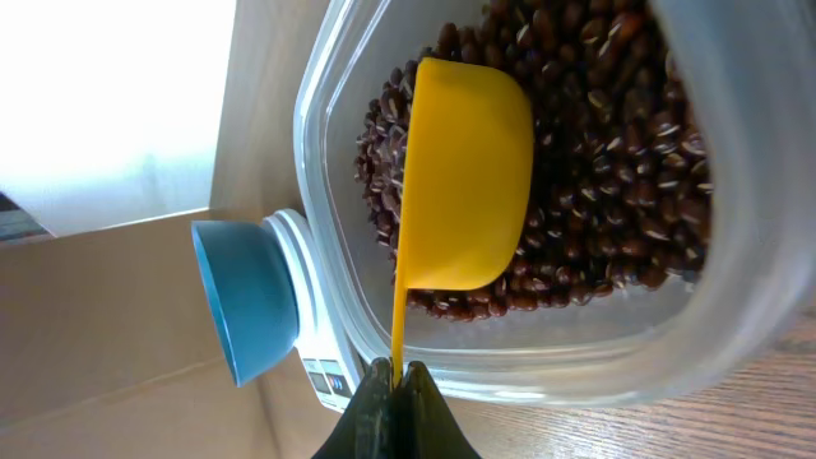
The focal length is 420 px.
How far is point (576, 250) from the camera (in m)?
0.114
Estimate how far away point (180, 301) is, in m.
1.097
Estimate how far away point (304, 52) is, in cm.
35.6
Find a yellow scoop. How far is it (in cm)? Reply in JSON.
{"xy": [468, 160], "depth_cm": 10.0}
